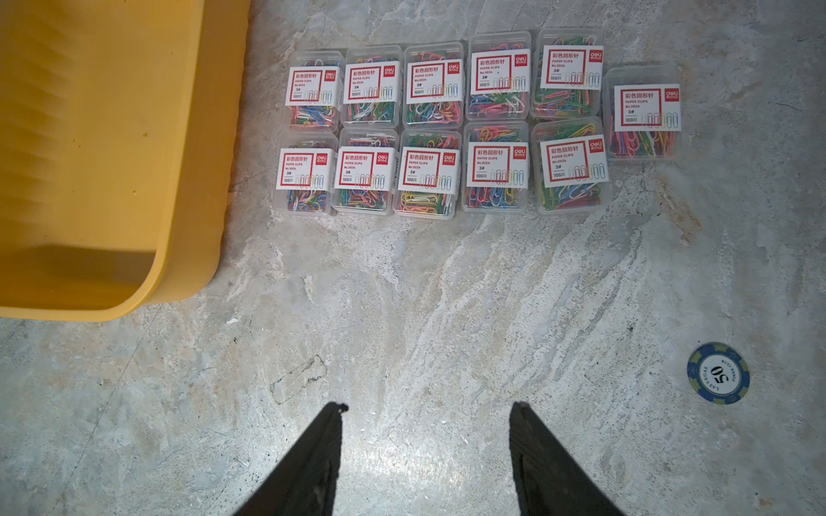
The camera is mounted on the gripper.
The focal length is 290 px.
Counting only the direction the gripper points, the paper clip boxes near <429, 170> are ahead of the jaw tips by 180 mm.
Along its own axes, the gripper should go toward the paper clip boxes near <429, 170> by 6 mm to the right and 40 mm up.
